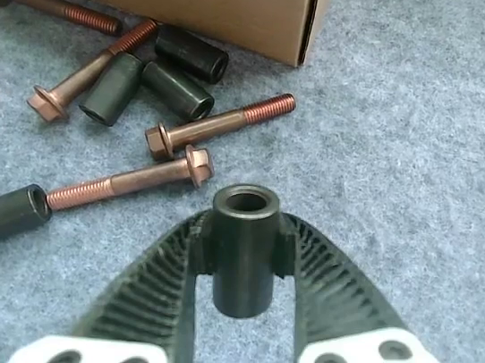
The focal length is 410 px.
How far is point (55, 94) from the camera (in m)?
0.192
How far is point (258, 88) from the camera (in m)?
0.214
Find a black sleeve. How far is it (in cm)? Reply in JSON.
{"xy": [242, 242], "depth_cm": 10.9}
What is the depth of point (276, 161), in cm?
20.1
